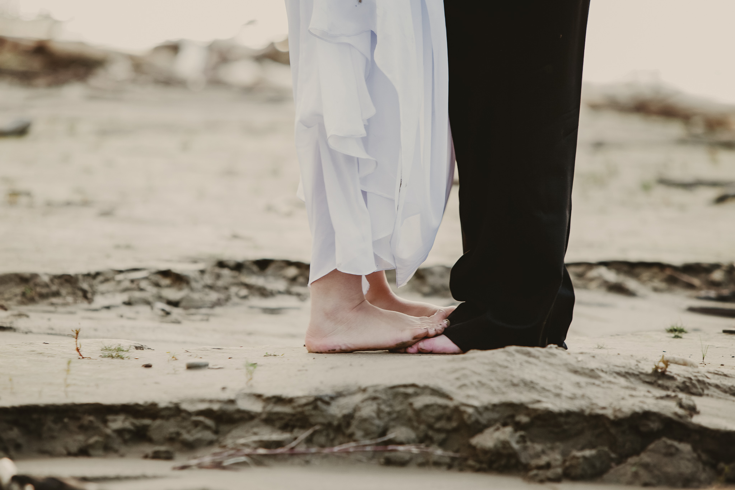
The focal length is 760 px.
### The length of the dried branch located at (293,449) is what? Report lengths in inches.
16.9 inches.

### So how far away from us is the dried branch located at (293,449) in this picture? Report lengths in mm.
1154 millimeters.

